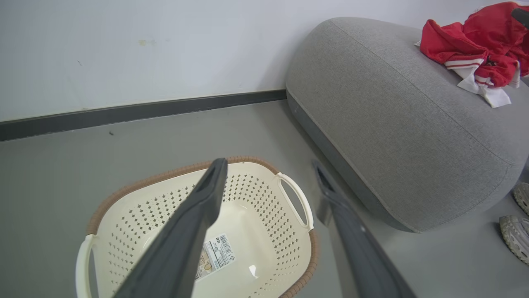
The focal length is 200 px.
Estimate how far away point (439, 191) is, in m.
0.35
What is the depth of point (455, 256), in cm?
54.1
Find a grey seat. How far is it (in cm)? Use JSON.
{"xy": [392, 123], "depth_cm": 39.2}
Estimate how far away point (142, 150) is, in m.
0.47
